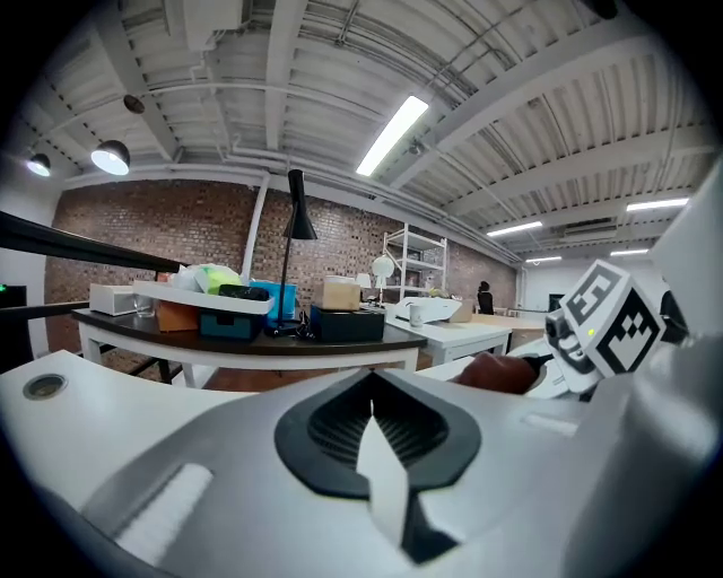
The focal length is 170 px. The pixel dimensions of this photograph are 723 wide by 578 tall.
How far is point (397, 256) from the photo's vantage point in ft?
10.00

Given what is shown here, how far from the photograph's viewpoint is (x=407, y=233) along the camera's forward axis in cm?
238.9

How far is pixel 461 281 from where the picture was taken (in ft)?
13.19

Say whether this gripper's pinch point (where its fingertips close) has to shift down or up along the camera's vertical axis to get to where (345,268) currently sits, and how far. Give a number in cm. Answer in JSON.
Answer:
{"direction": "up", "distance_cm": 32.0}

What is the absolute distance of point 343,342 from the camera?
46.6 centimetres

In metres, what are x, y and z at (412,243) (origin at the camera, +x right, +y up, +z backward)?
(0.805, 0.709, -2.821)

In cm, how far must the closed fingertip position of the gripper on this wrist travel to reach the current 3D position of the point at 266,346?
36.1

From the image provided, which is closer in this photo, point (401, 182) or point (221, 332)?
point (221, 332)

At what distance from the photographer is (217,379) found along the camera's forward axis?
1.15 meters

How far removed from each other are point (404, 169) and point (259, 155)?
207.1cm

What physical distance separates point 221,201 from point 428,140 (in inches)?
117.41

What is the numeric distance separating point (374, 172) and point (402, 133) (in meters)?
1.42

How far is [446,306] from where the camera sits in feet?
2.75

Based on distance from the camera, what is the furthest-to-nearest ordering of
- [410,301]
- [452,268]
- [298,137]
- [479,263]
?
[479,263], [452,268], [298,137], [410,301]

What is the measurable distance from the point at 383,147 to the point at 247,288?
70.81 inches

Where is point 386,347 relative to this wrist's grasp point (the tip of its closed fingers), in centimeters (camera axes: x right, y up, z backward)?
(5.6, -13.6, -38.7)

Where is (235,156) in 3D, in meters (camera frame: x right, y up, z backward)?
(-1.849, 1.828, -1.731)

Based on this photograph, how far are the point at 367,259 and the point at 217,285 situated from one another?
255.9 centimetres

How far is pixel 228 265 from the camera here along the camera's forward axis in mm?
2038

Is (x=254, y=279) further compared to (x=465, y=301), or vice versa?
(x=254, y=279)

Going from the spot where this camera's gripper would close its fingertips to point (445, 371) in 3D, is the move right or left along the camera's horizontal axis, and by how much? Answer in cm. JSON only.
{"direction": "right", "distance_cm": 14.6}

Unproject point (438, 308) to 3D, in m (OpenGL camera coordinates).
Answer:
(0.394, -0.130, -0.875)

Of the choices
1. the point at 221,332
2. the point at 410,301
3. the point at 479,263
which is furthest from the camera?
the point at 479,263

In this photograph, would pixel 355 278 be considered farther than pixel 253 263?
Yes

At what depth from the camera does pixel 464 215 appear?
346.8cm

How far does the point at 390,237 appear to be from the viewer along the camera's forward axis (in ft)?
9.10

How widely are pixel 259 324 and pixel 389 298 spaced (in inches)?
105.13
